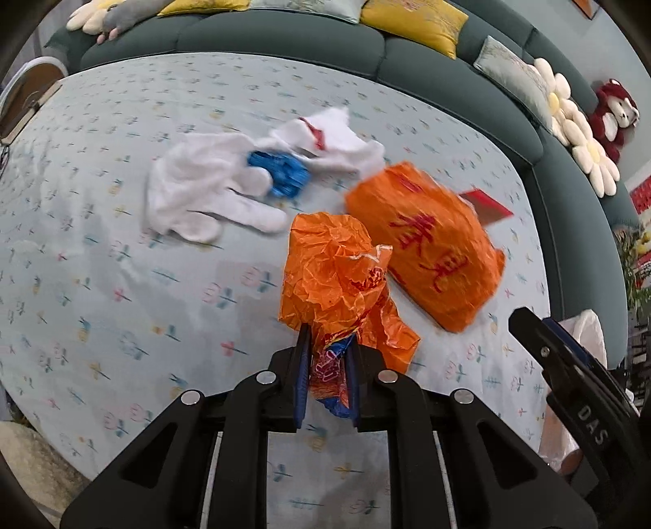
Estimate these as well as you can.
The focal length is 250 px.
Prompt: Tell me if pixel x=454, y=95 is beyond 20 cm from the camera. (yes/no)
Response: Yes.

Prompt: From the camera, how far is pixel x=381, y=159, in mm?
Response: Approx. 214 mm.

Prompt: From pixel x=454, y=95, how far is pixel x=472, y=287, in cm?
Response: Approx. 74.6 cm.

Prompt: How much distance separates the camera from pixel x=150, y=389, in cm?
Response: Approx. 12.3 cm.

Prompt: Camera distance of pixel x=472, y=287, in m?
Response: Approx. 0.167 m.

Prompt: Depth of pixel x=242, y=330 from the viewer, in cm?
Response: Approx. 15.5 cm.

